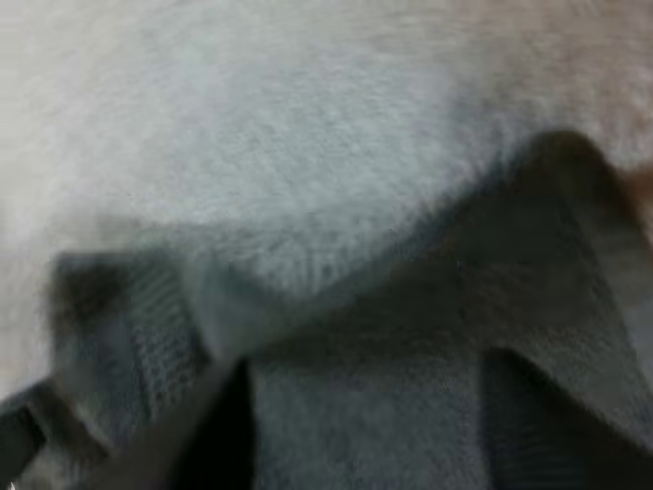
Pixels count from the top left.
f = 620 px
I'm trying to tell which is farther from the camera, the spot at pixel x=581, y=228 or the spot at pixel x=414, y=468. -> spot at pixel x=414, y=468
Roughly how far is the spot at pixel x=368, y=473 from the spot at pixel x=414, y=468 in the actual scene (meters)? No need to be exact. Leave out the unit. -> 0.02
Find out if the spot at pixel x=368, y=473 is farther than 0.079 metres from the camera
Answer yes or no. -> Yes.
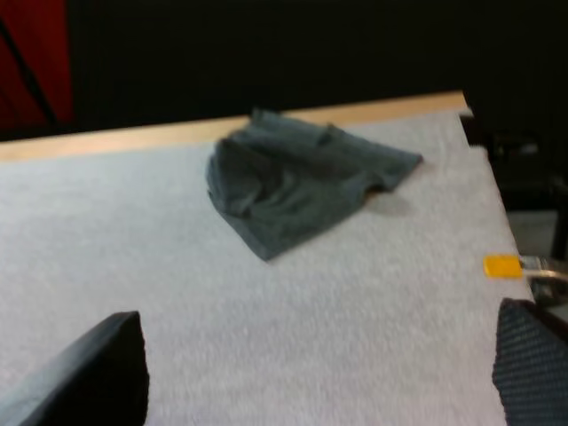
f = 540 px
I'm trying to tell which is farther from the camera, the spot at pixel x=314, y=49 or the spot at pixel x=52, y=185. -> spot at pixel x=314, y=49
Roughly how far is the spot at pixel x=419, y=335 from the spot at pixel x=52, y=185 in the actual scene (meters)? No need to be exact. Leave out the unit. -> 0.57
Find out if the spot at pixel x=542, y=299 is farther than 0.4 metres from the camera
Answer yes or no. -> Yes.
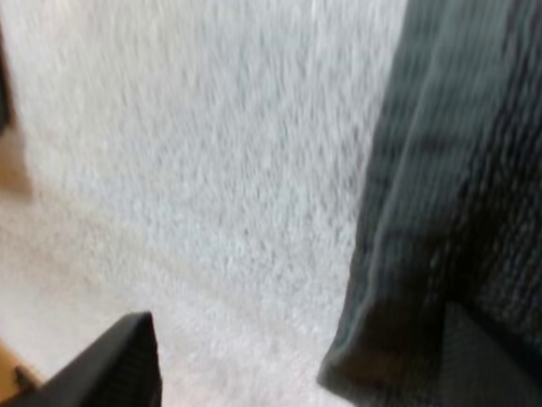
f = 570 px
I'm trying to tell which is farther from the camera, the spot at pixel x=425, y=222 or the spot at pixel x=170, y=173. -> spot at pixel x=170, y=173
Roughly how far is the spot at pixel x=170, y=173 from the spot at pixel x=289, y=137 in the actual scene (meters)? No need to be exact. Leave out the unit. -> 0.07
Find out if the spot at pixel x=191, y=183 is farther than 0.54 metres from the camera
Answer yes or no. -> No.
